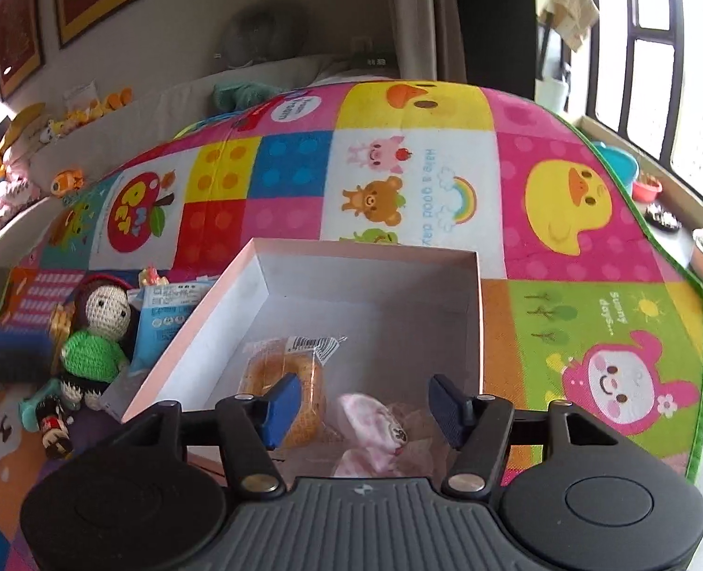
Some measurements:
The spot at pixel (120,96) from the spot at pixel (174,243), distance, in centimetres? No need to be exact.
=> 133 cm
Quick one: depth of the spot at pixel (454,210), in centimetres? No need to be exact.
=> 36 cm
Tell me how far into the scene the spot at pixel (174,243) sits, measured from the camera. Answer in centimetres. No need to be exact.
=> 42 cm
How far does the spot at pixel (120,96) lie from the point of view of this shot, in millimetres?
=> 1131 mm
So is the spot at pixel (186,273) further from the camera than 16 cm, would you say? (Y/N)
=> Y
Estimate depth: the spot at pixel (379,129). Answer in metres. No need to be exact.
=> 0.39 m
